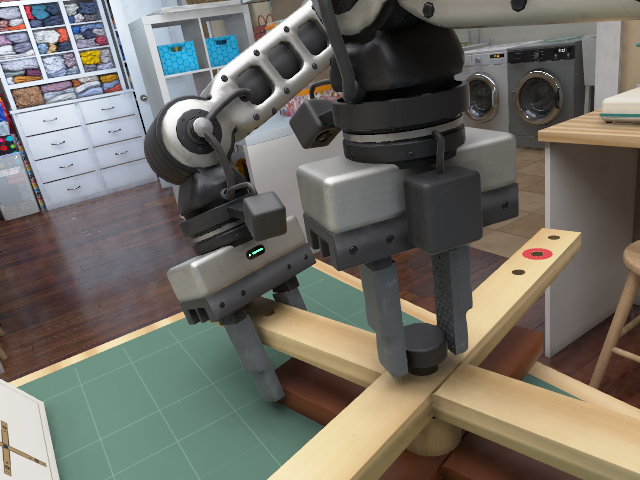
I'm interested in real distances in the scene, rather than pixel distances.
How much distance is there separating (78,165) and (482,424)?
570.5 centimetres

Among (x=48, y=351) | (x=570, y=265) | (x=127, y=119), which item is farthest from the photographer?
(x=127, y=119)

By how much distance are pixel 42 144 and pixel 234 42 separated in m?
2.56

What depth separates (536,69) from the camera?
162.62 inches

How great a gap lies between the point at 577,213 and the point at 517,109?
9.816 feet

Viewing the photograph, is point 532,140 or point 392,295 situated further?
point 532,140

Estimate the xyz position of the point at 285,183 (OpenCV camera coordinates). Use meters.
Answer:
(-0.190, -0.310, 2.782)

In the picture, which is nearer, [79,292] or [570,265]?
[570,265]

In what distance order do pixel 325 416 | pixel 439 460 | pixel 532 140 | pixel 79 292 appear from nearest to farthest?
pixel 439 460 < pixel 325 416 < pixel 79 292 < pixel 532 140

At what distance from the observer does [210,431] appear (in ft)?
1.34

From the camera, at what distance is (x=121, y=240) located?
3.86 metres

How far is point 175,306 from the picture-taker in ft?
8.63

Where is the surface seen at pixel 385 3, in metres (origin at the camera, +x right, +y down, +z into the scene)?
(0.028, -0.101, 0.217)

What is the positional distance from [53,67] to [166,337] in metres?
5.48

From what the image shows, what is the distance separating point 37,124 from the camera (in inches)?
196.82

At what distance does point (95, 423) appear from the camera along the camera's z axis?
1.453 feet

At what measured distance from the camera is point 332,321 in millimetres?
397

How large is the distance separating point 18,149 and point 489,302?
588.8 cm

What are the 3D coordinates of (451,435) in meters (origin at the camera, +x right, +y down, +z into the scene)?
(0.084, 0.124, 0.322)

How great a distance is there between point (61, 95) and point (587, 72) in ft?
15.86

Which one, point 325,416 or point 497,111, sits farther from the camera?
point 497,111

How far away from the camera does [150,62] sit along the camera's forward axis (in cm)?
350.5

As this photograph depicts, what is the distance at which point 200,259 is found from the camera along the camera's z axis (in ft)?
1.23
